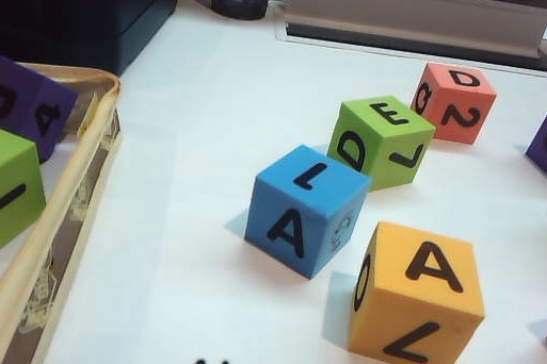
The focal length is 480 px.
the orange block seen at (452, 100) width:
0.067 metres
distance from the tan tray seen at (68, 196) to the yellow block seen at (415, 296):
0.173 metres
the yellow block seen at (415, 296) distance to camera:
0.218 metres
farther one between the tan tray and the orange block seen at (452, 100):
the orange block
straight-line distance the blue block seen at (305, 210) to the green block seen at (381, 141):
0.102 metres
